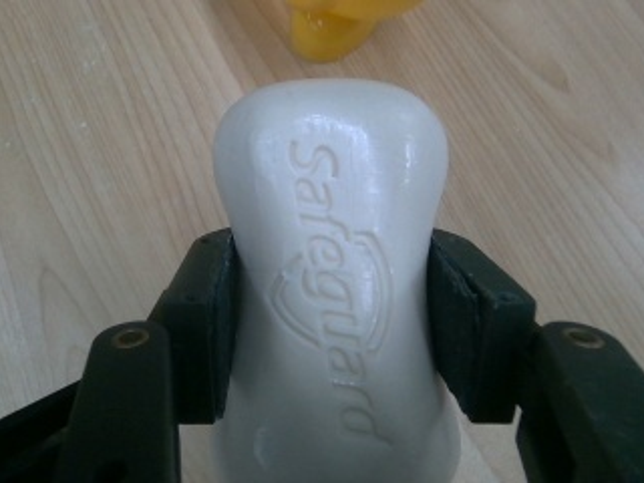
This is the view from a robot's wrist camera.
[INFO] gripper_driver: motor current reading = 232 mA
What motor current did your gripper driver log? The gripper driver logged a motor current of 232 mA.
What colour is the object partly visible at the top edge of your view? The object at the top edge is yellow.
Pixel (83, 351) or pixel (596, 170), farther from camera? pixel (596, 170)
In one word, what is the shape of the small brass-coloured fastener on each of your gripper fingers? Round
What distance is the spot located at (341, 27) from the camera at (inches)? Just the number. 6.5
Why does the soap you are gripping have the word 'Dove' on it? It actually says 'Safeguard'.
